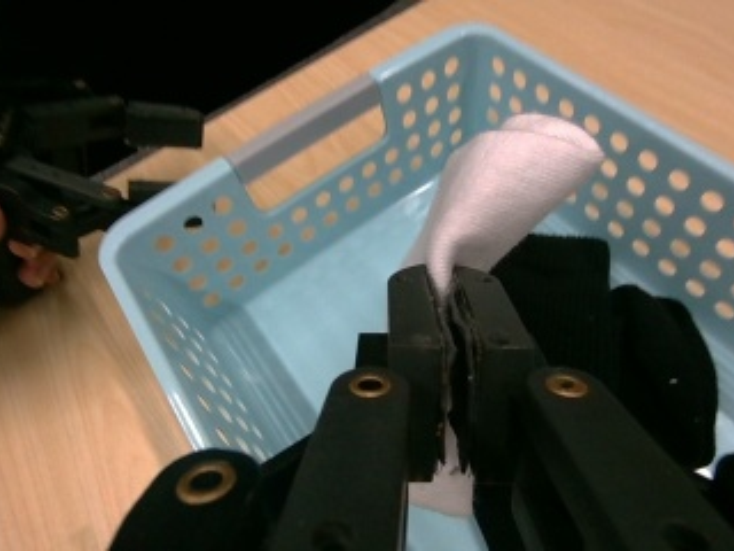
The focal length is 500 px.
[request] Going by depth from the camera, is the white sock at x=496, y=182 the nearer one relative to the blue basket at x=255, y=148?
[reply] Yes
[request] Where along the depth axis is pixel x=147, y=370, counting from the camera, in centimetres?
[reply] I'd estimate 27 cm.
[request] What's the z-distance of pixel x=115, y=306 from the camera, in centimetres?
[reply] About 30 cm from the camera.
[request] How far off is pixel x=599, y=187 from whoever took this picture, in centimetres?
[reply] I'd estimate 23 cm.
